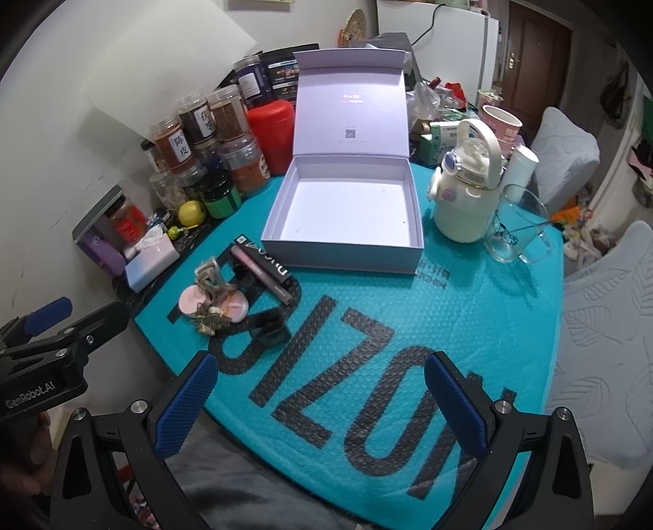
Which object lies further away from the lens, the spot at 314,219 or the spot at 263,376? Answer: the spot at 314,219
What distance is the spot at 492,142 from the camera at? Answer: around 216mm
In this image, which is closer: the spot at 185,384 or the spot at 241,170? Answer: the spot at 185,384
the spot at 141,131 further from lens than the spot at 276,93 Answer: no
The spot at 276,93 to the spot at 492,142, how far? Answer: around 456mm
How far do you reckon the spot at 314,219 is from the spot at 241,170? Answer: around 176mm
